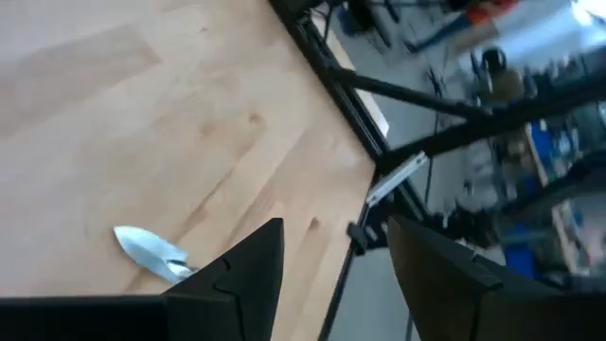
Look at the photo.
Operator: Pick the farther one: pixel (237,131) or pixel (534,160).
Robot: Pixel (534,160)
Operator: How much depth separates pixel (257,69) from pixel (449,67) (centimetres)? Round it.
Robot: 429 centimetres
Operator: Depth reading at pixel (371,105) (centimetres)? Round it.
Robot: 73 centimetres
Operator: Depth reading at pixel (306,22) (centimetres)? Round it.
Robot: 57 centimetres
Operator: what depth is pixel (543,14) at
(in centimetres) Round it.
Robot: 406 centimetres
